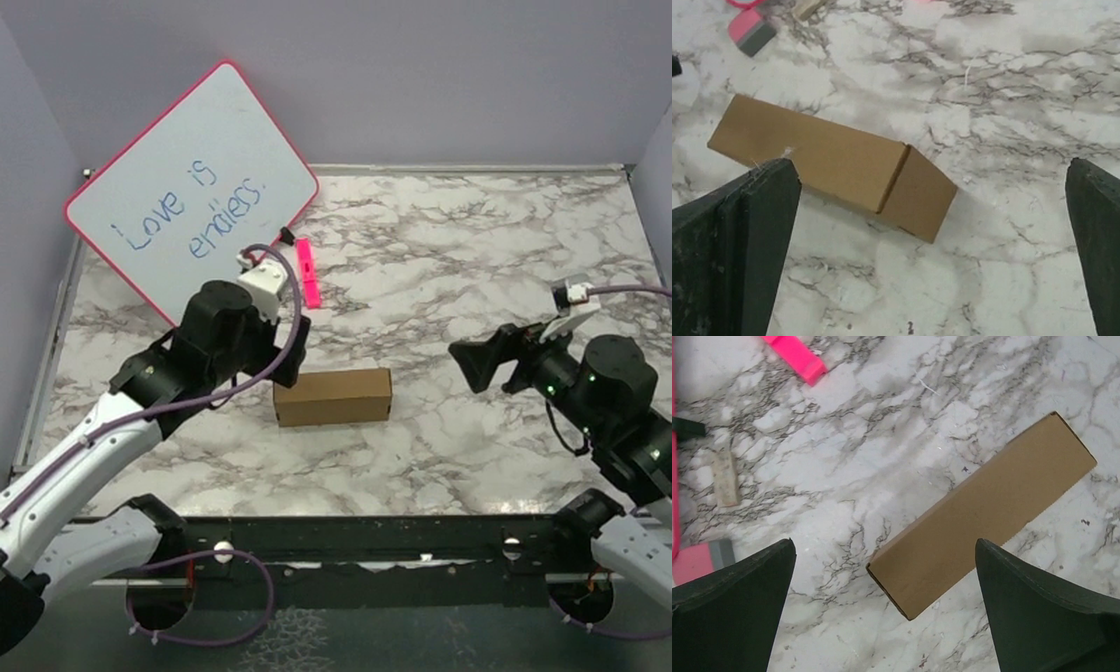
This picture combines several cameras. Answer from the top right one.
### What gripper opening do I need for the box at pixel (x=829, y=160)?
50 millimeters

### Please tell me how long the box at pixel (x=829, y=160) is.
200 millimeters

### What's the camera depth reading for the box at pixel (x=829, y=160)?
342 millimeters

